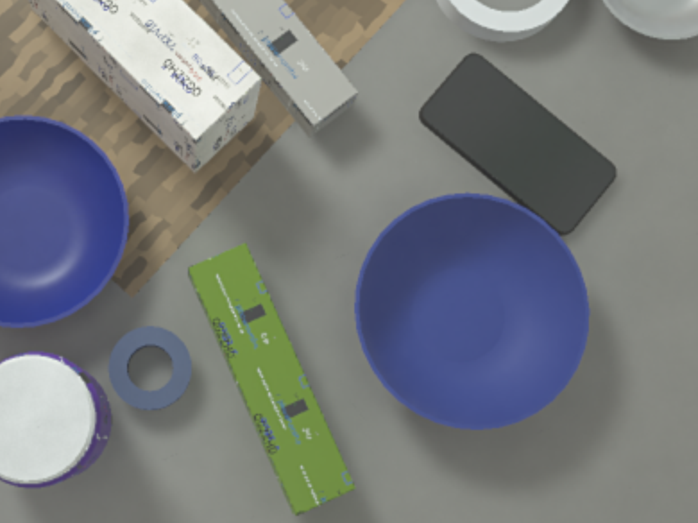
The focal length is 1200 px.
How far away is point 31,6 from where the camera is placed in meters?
0.860

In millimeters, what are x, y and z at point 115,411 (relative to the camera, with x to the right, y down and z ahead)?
(-164, 105, 838)

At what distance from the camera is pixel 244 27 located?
0.851m

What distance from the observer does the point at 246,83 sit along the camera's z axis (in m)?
0.778

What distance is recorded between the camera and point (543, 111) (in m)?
0.902

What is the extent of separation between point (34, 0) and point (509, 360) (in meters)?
0.425

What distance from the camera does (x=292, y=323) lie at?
863 millimetres

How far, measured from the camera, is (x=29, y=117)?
0.820 meters

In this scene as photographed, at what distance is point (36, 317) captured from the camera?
0.809 metres

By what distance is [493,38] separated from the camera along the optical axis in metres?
0.907

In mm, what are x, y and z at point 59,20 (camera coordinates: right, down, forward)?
(-201, -168, 815)
